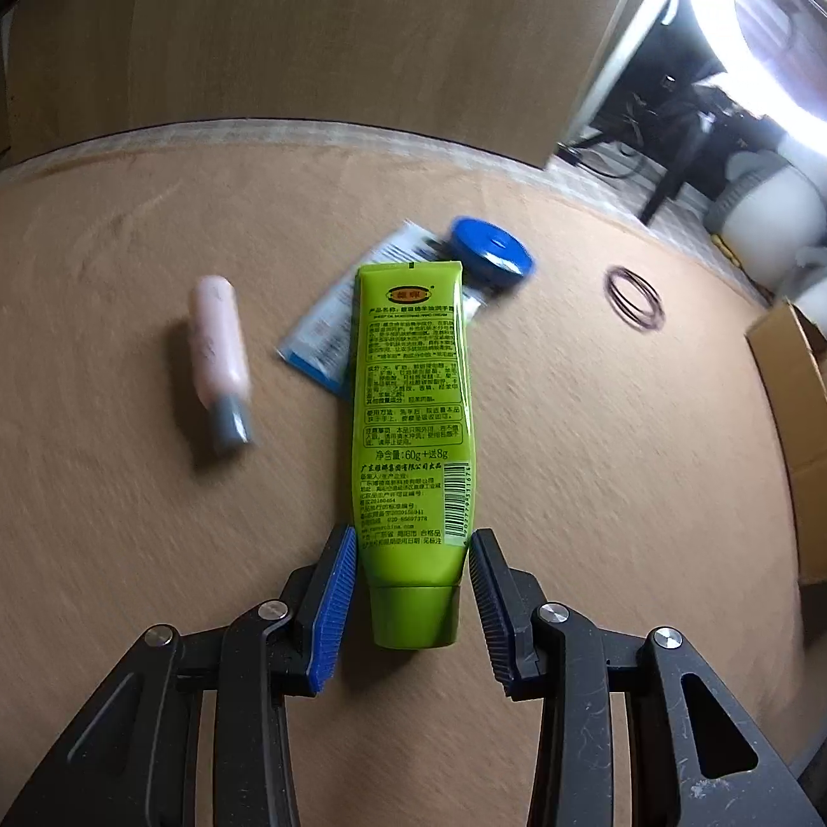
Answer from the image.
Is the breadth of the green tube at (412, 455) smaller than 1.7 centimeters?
Nope.

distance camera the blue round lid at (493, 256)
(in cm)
17.8 centimeters.

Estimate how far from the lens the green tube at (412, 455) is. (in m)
0.129 meters.

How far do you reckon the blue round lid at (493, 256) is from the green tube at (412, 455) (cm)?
11.4 centimeters.

